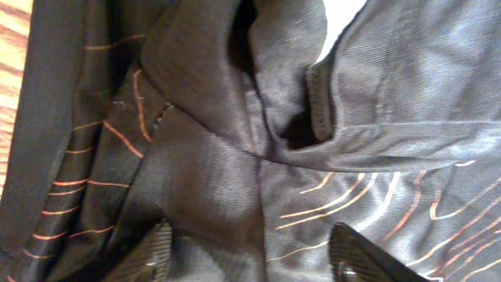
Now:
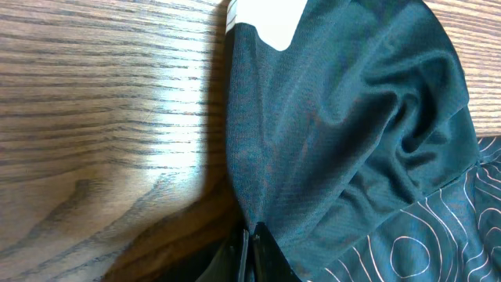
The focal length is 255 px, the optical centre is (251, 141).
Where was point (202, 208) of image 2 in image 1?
out of view
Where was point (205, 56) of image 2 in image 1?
out of view
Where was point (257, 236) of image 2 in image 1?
on the gripper
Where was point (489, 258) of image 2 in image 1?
out of view
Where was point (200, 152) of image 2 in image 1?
out of view
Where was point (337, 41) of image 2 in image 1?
out of view
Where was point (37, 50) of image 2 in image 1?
out of view
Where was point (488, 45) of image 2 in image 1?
out of view
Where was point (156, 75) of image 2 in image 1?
out of view
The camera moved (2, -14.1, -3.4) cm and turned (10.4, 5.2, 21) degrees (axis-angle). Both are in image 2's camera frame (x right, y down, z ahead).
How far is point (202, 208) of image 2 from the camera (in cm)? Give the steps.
Same point in image 1: out of view, so can't triangulate
Depth ~ 11.6 cm
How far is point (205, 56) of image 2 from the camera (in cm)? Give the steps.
Same point in image 1: out of view, so can't triangulate
Depth ~ 11.2 cm
